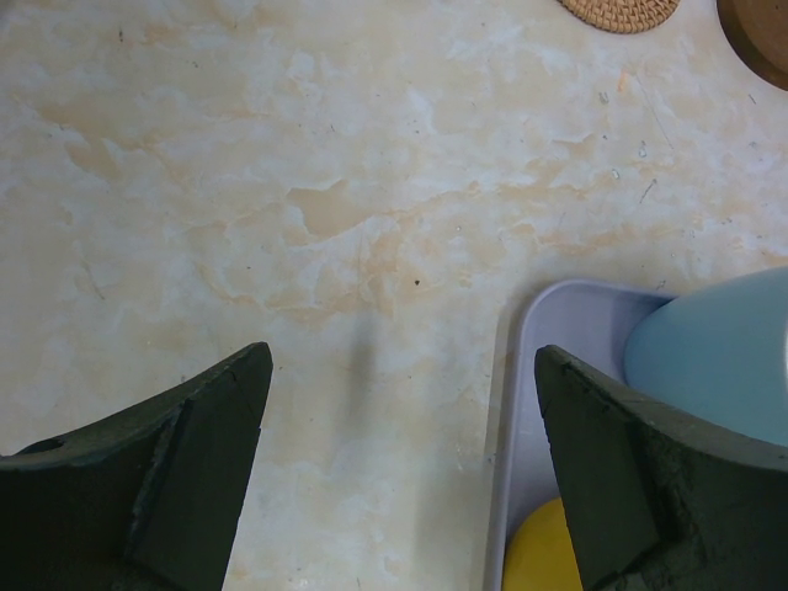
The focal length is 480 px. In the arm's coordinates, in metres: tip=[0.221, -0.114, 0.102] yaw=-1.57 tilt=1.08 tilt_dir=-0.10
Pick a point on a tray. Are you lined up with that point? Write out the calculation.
Tray: at (586, 317)
Where the gripper would land if lowered straight down: (370, 371)
Offset right in the picture ~ 0.115 m
Offset up in the picture ~ 0.029 m
Picture right, in the arm's axes = (cos(yaw), sin(yaw)) = (cos(-1.57), sin(-1.57)) = (0.001, -1.000)
Picture up, in the arm's axes = (-sin(yaw), cos(yaw)) = (1.000, 0.001)
Move = offset right * picture right + offset up * picture up = 0.115 * (0.001, -1.000) + 0.029 * (1.000, 0.001) = (0.029, -0.115) m
Target = tip + move = (0.221, -0.114) + (0.029, -0.115) = (0.250, -0.229) m
Length of the move = sqrt(0.029**2 + (-0.115)**2) = 0.119 m
Lined up (within 0.02 m)? 0.119 >= 0.02, so no
